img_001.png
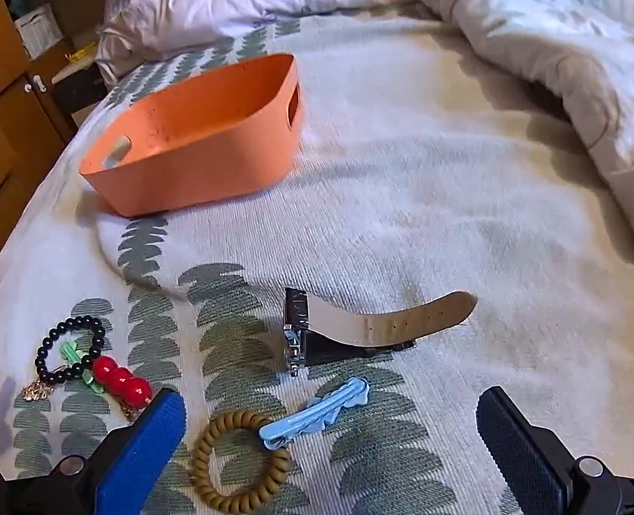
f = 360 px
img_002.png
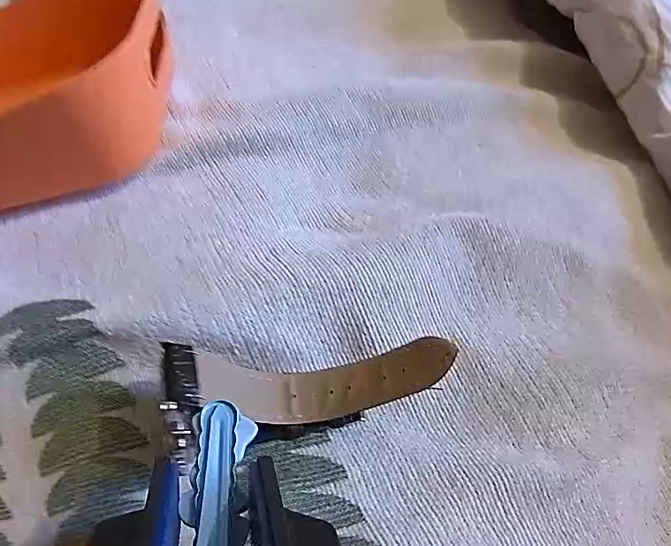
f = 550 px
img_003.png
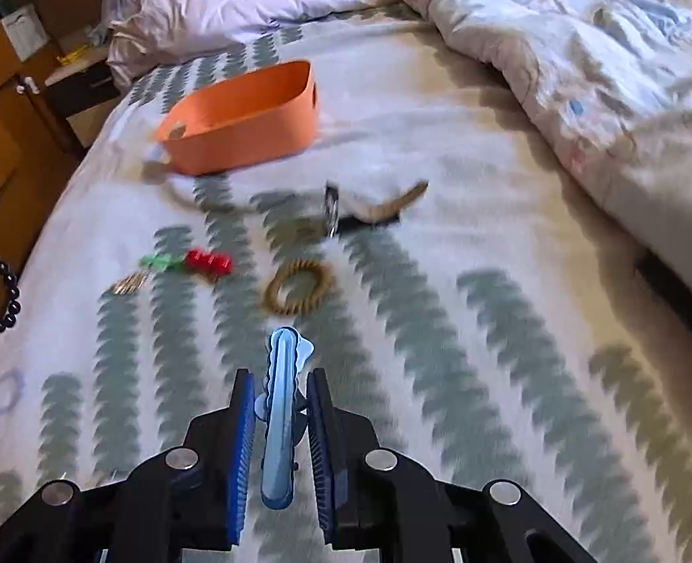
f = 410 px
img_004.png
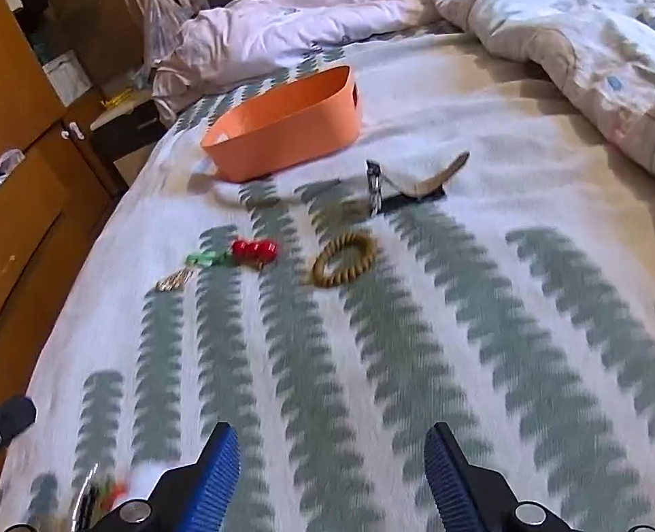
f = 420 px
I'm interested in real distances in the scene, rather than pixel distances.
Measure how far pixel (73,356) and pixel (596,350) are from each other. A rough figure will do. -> about 44 cm
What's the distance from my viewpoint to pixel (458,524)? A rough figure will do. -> about 8 cm
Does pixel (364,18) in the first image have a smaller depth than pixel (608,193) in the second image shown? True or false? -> false
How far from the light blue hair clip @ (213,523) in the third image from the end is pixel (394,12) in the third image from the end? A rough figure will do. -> about 36 cm
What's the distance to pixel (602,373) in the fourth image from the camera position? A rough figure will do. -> about 19 cm
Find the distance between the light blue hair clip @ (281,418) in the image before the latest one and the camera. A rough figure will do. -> about 11 cm
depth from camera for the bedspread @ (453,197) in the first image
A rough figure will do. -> about 24 cm
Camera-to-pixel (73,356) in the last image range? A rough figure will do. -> about 36 cm
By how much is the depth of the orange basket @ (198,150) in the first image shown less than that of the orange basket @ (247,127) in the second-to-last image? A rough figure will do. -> 18 cm
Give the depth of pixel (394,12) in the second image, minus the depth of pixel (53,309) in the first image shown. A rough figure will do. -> 12 cm
